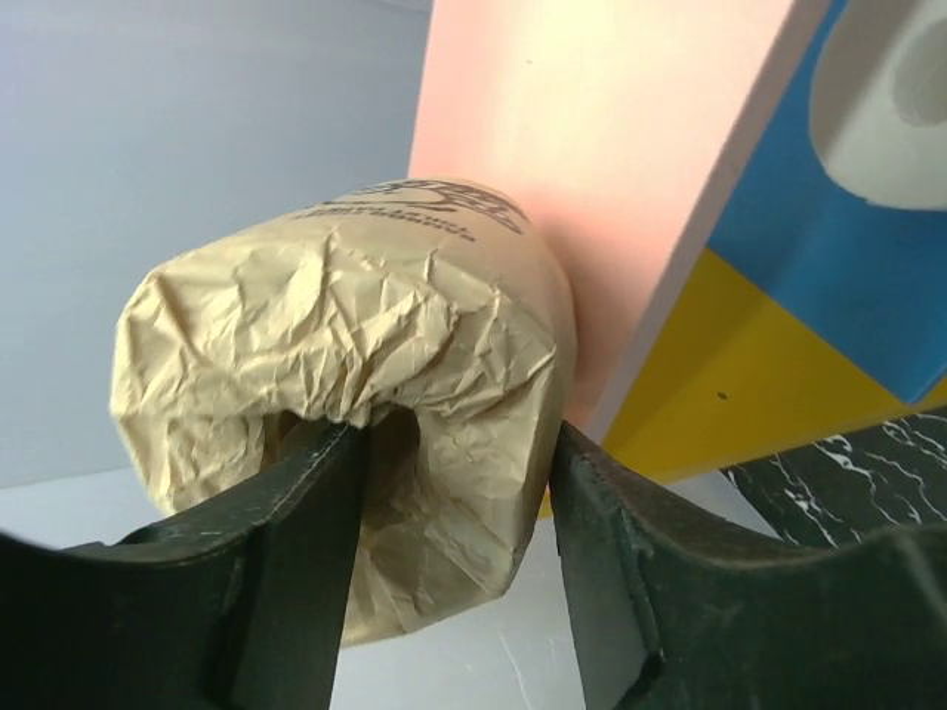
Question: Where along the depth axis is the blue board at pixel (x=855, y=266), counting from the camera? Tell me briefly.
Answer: Around 36.3 cm.

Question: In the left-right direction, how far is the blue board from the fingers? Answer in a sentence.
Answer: It comes to 24.9 cm right.

